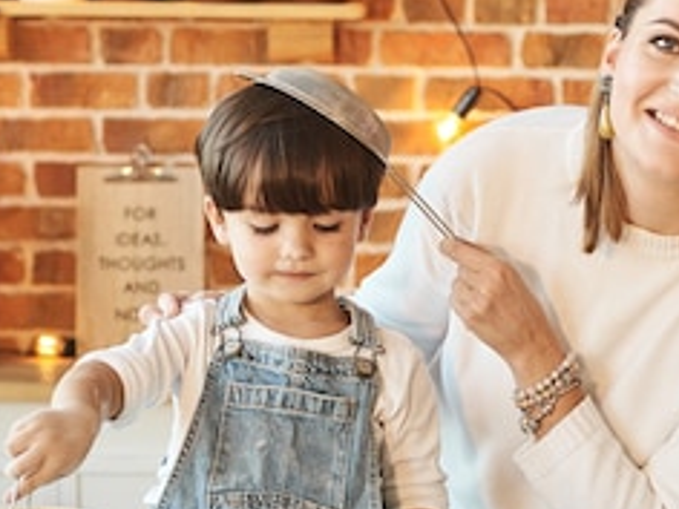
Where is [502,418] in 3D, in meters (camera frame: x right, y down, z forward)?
(0.18, 0.19, 2.69)

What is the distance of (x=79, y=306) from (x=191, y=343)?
1.95m

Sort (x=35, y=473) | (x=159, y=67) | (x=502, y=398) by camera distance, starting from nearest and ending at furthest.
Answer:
1. (x=35, y=473)
2. (x=502, y=398)
3. (x=159, y=67)

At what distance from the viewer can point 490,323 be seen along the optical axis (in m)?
2.53

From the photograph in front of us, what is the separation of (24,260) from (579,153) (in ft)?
7.09

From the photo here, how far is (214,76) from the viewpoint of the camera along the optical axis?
463cm

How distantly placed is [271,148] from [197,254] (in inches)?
78.6

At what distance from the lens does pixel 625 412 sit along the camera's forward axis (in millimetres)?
2649

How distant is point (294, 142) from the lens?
8.24 ft

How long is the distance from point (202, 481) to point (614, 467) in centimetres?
44

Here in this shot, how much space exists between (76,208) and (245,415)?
82.7 inches

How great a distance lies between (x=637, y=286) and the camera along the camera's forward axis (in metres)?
2.66

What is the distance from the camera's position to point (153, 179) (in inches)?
178

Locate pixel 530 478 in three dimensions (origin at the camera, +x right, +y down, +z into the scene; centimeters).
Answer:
(20, 24, 255)

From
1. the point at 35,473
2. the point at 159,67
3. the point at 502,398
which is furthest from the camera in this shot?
the point at 159,67

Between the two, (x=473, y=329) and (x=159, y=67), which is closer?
(x=473, y=329)

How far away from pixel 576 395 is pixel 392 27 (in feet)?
6.98

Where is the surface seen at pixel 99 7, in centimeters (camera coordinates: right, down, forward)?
(-44, -46, 445)

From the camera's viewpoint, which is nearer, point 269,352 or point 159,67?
point 269,352

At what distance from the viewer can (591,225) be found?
268 cm

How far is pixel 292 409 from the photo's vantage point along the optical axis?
260 cm

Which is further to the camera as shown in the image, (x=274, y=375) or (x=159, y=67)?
(x=159, y=67)

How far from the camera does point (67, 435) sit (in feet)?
7.54
